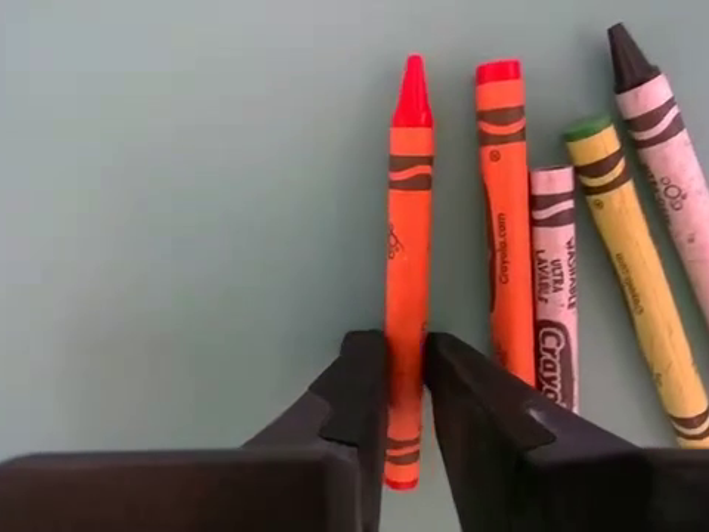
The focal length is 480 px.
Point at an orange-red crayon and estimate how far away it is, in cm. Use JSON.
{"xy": [408, 192], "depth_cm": 8.6}
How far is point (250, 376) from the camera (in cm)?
10.4
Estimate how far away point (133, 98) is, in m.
0.089
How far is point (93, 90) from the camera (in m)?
0.089
